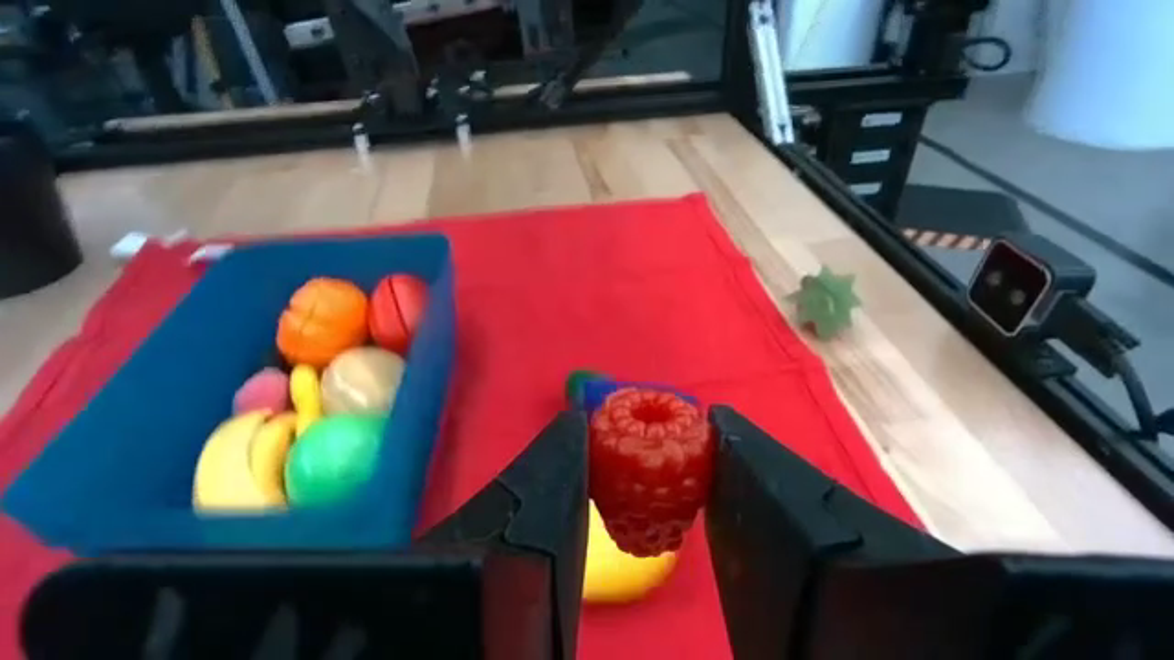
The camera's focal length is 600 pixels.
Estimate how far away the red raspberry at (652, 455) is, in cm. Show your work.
Physical size ≈ 2.5 cm
Edge pixels: (652, 391), (652, 554)
Size in pixels = 554 - 391 = 163 px
Depth = focal length · physical size / size in pixels = 600 · 2.5 / 163 = 9.2 cm
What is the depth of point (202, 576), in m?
0.035
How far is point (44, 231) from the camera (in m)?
0.420
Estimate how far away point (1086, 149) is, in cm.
267.7
